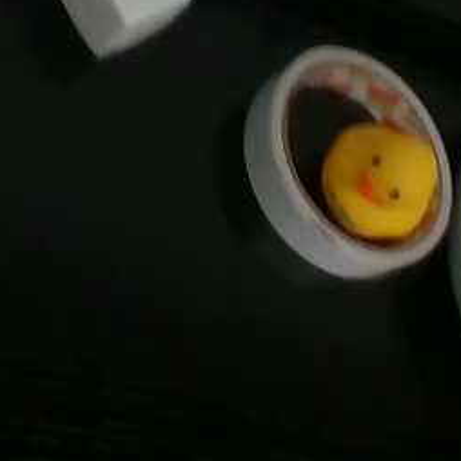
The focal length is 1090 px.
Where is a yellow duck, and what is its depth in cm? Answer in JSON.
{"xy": [382, 173], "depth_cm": 41.3}
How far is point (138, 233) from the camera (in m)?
0.385
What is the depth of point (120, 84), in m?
0.408
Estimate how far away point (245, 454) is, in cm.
37.3
